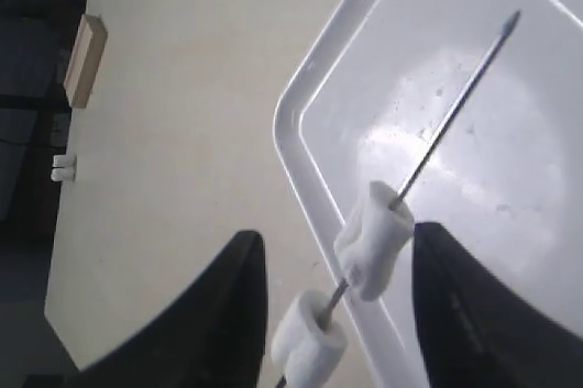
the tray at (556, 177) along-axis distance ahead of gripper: 8.4 centimetres
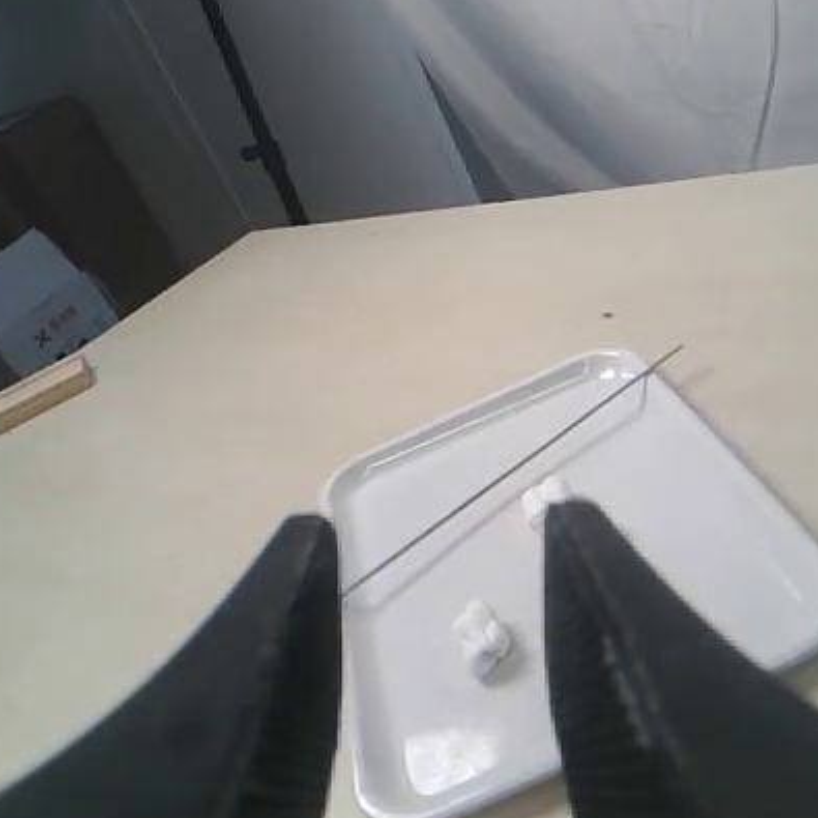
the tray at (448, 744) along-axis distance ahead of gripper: 20.2 centimetres
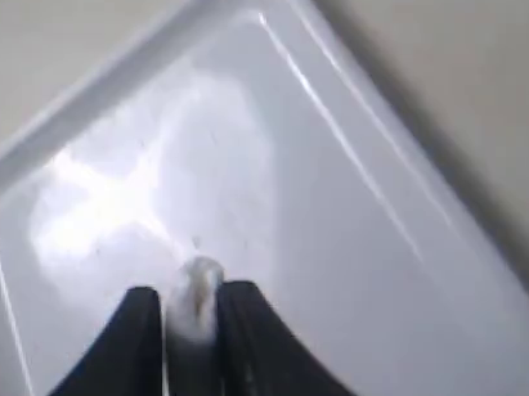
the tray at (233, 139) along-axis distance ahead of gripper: 11.1 centimetres
